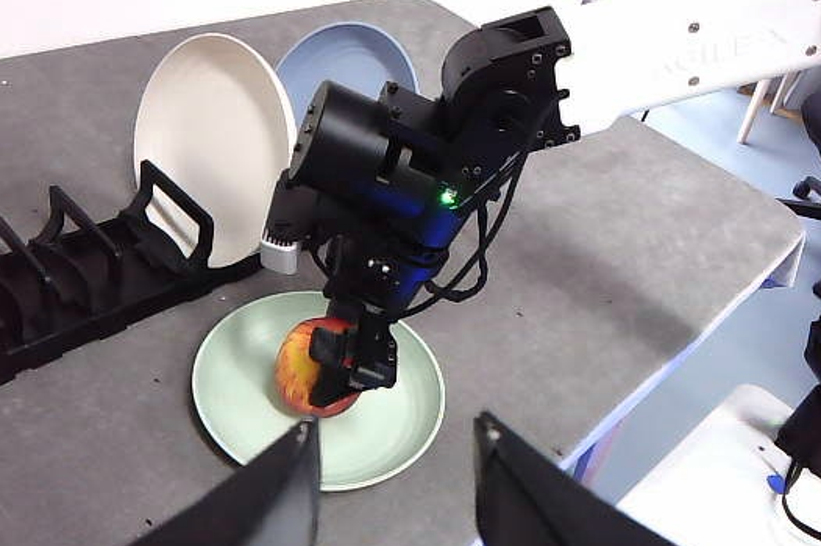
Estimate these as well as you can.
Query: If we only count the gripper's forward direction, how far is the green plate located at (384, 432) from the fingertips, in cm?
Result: About 37.9 centimeters
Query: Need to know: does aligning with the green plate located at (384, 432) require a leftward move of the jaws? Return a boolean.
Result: True
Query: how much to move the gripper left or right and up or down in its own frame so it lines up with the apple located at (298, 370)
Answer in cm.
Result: Left by 7.3 centimeters; down by 15.9 centimeters
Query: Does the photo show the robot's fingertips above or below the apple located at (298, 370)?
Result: Below
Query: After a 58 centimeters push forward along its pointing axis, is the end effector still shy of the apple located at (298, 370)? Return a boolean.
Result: False
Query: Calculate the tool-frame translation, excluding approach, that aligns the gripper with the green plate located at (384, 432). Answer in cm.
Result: Left by 1.2 centimeters; down by 22.7 centimeters
